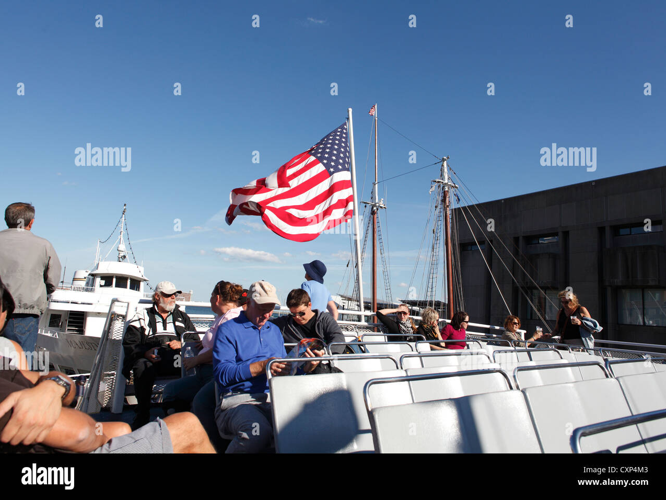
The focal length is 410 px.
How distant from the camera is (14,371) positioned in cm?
175

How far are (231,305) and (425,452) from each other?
120 inches

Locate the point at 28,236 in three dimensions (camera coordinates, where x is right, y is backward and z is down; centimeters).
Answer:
(-292, -395, -13)

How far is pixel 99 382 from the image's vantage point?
5099 millimetres

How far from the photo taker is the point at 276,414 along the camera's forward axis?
2.39 m

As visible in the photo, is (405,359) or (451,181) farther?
(451,181)

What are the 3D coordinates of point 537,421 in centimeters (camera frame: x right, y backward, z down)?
(113, -228, 95)

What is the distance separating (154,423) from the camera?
2.25 m

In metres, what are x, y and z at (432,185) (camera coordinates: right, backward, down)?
(5.29, -21.79, -3.42)

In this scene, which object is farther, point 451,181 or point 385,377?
point 451,181

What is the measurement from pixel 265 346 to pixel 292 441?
3.77ft

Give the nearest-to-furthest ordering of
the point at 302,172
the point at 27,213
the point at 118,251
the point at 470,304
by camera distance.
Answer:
the point at 27,213
the point at 302,172
the point at 118,251
the point at 470,304

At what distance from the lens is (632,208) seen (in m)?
25.0

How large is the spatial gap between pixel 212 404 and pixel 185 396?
60cm

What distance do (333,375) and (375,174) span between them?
1585 cm

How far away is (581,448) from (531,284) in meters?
29.9

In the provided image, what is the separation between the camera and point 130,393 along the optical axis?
18.7ft

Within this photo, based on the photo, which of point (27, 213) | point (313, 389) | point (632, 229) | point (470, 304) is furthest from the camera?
point (470, 304)

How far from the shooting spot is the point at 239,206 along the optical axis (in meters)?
8.49

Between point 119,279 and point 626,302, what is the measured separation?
28577 mm

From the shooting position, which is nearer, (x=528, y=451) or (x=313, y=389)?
(x=528, y=451)

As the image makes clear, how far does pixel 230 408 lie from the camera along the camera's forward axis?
9.87ft

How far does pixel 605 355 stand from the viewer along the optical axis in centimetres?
687
